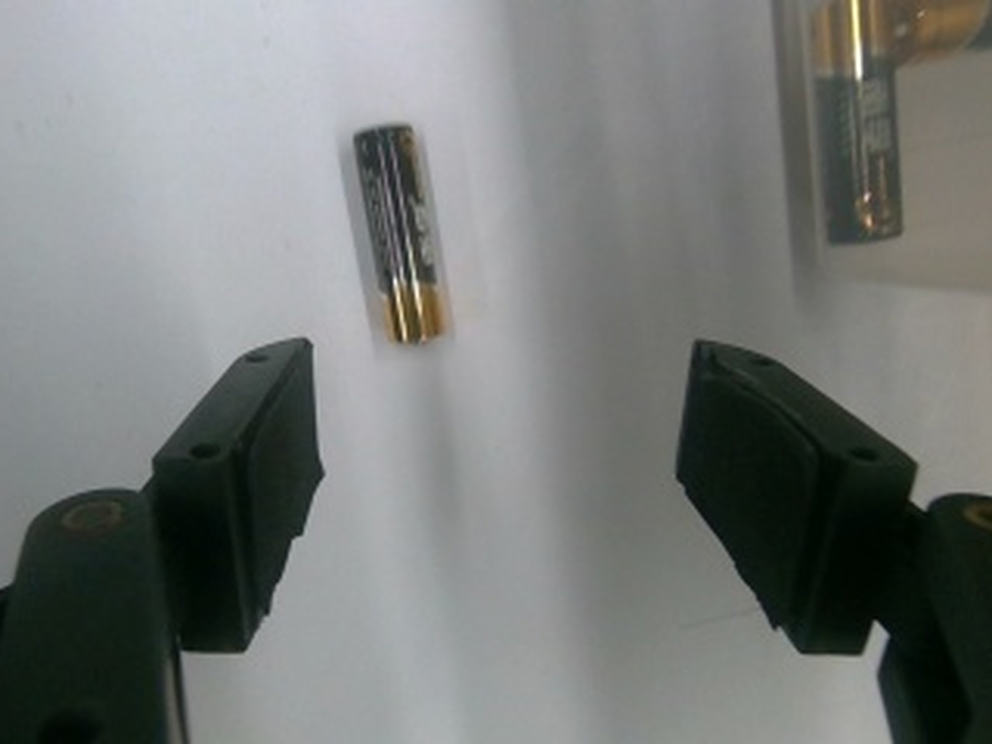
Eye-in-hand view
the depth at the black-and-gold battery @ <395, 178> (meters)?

about 0.151 m

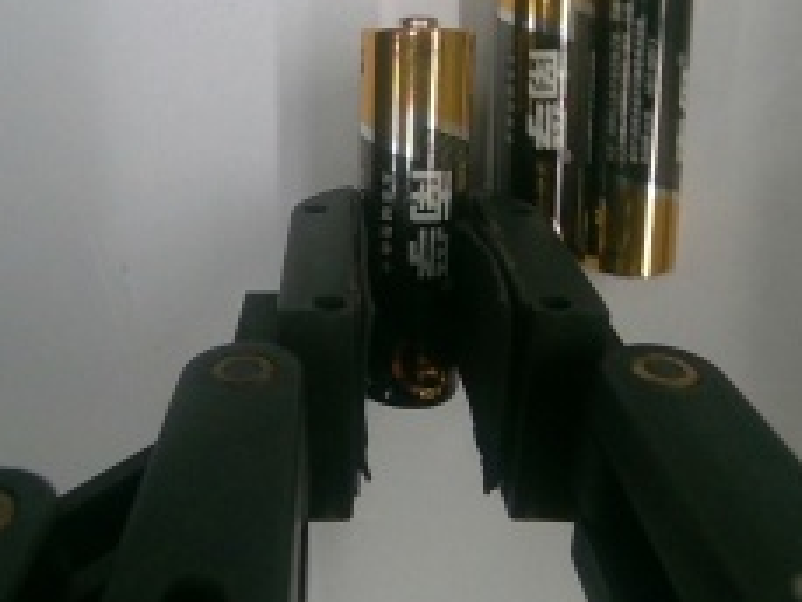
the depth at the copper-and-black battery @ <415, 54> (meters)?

about 0.084 m

